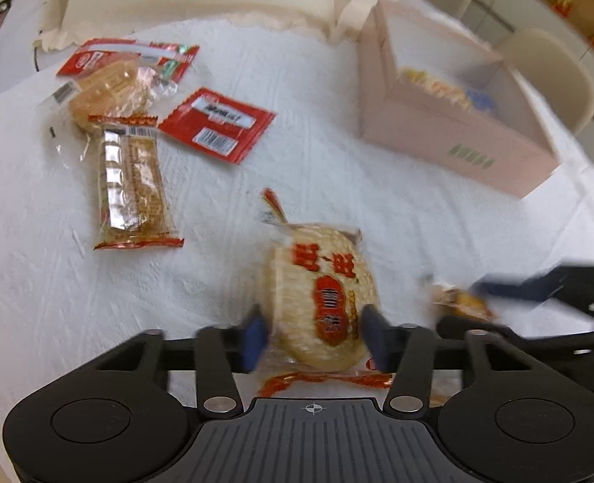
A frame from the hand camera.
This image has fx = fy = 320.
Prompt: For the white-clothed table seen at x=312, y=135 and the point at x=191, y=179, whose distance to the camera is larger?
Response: the white-clothed table seen at x=312, y=135

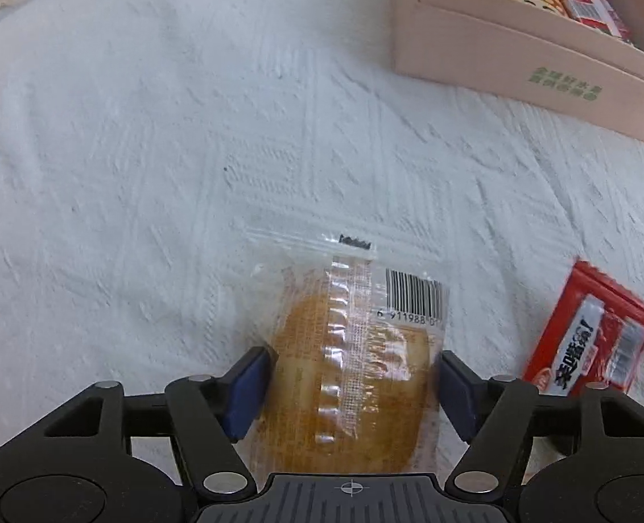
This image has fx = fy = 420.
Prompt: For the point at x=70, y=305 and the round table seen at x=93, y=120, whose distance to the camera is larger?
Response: the round table seen at x=93, y=120

